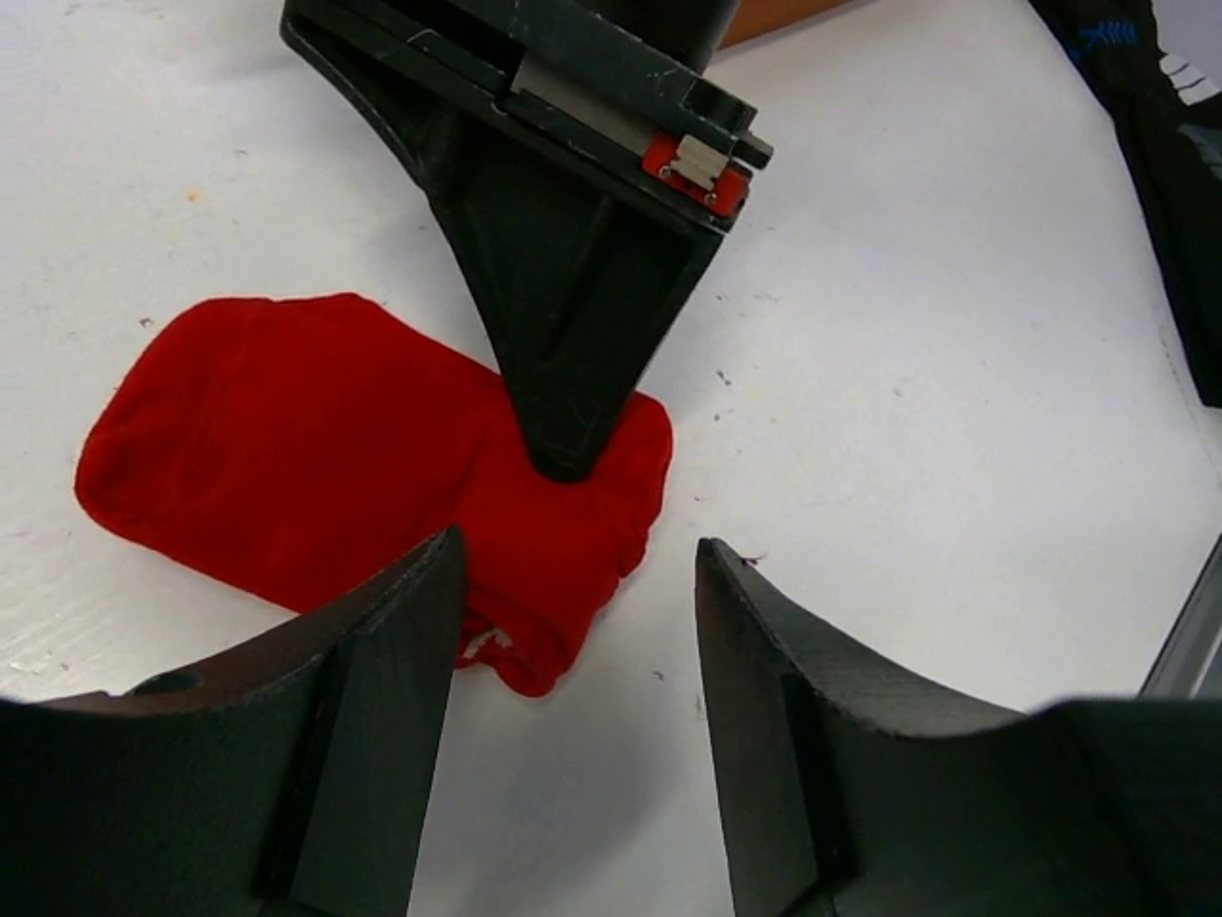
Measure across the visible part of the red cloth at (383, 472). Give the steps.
Real size ≈ 13.4 cm
Edges: (127, 380), (637, 564)
Size in the image = √((637 - 127)² + (564 - 380)²) = 542 px
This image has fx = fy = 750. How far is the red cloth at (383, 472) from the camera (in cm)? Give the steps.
Distance from the camera = focal length × real size / size in the image = 750 × 13.4 / 542 = 18.5 cm
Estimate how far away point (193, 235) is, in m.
0.210
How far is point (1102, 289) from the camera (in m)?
0.361
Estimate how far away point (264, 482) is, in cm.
18.0
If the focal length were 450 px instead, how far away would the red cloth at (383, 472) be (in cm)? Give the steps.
Distance from the camera = focal length × real size / size in the image = 450 × 13.4 / 542 = 11.1 cm
